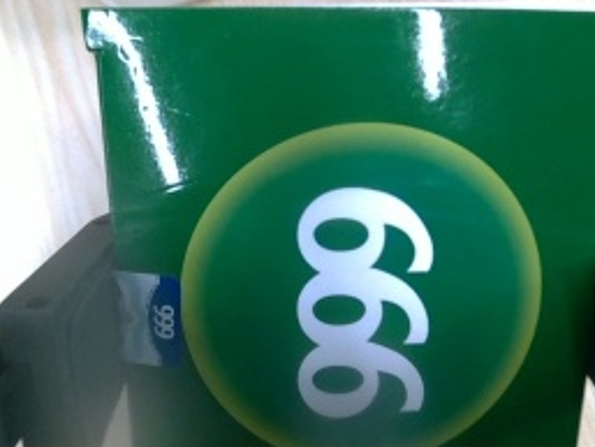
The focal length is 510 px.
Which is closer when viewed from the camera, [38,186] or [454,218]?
[454,218]

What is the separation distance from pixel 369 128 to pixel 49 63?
6.56 inches

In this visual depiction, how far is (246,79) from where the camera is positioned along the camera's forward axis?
7.0 cm

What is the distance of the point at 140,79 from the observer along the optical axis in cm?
7.1

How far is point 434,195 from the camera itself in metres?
0.072

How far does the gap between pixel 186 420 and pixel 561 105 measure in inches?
2.94

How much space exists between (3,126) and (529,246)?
19.1 centimetres

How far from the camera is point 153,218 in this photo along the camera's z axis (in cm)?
7.6

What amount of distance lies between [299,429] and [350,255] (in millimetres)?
30

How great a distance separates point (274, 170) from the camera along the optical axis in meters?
0.073

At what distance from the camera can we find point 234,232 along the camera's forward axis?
0.247ft

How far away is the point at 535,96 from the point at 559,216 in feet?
0.059

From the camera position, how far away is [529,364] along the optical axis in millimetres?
79

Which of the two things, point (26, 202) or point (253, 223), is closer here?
point (253, 223)

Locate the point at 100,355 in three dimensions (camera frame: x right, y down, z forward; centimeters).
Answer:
(-2.9, 2.0, 7.6)

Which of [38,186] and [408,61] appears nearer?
[408,61]

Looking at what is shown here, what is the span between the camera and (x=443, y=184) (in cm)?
7.2

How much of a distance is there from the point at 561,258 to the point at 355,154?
35 mm

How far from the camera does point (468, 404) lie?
8.0 centimetres

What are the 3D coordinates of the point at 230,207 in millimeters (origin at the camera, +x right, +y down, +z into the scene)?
(-10, -2, 75)

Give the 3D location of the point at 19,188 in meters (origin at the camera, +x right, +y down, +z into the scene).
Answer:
(-0.105, -0.013, 0.190)
